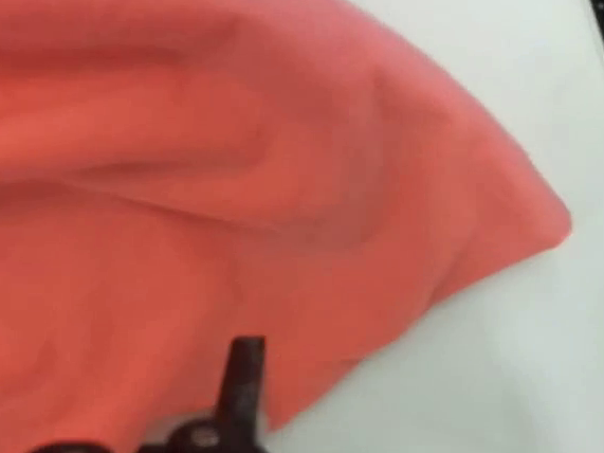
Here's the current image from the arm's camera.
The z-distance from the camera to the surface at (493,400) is 11.5 in.
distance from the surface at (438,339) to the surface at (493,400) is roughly 1.5 in
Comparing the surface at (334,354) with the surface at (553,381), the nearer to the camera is the surface at (334,354).
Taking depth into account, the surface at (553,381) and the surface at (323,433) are 3.7 in apart.
